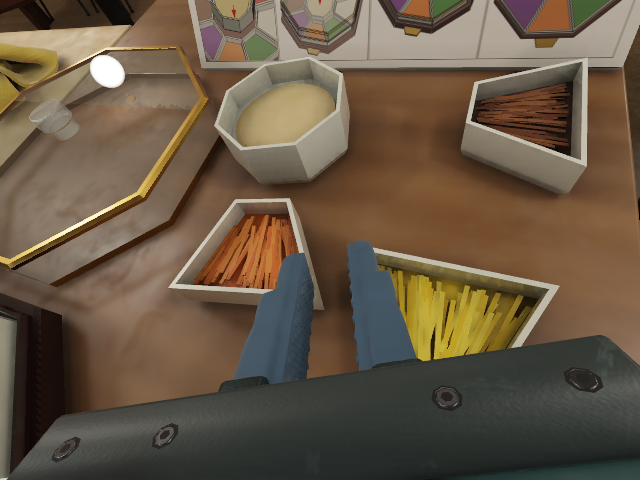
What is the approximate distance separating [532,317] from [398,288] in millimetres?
69

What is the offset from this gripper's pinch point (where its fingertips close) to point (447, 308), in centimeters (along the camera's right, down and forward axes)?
(6.9, 2.8, 3.9)

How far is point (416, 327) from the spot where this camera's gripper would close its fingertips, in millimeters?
72

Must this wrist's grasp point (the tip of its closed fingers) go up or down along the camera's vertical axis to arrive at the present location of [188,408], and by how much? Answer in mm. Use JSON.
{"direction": "down", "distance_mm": 21}

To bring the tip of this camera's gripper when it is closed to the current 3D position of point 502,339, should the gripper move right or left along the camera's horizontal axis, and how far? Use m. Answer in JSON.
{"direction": "right", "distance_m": 0.092}

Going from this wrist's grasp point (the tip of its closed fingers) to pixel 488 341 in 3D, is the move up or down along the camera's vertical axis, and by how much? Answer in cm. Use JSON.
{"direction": "down", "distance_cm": 4.2}

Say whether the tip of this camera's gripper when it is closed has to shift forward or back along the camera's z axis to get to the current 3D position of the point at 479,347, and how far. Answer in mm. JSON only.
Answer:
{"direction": "forward", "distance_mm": 23}

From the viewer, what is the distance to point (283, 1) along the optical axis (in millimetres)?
334

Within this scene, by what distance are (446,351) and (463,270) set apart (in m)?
0.045

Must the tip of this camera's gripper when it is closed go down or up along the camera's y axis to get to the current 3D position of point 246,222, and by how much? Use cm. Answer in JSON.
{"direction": "up", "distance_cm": 2.5}

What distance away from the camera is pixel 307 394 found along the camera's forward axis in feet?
0.200

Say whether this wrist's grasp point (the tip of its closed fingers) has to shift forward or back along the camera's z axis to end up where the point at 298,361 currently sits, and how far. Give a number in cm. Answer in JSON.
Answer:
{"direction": "back", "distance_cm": 5.3}

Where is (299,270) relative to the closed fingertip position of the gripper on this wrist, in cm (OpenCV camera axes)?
(-1.3, 0.0, -1.8)

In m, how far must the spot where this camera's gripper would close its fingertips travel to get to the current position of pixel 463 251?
0.118

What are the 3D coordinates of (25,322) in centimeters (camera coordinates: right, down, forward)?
(-21.6, 6.1, 24.2)

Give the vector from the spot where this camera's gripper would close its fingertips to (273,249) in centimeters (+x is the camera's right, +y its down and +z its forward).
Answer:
(-3.8, -0.5, 8.1)

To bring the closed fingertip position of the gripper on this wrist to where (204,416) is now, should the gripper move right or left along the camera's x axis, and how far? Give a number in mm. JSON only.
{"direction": "left", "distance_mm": 27}

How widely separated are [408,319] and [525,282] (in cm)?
6.4

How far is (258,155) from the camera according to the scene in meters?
0.256

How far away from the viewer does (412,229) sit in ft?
0.793
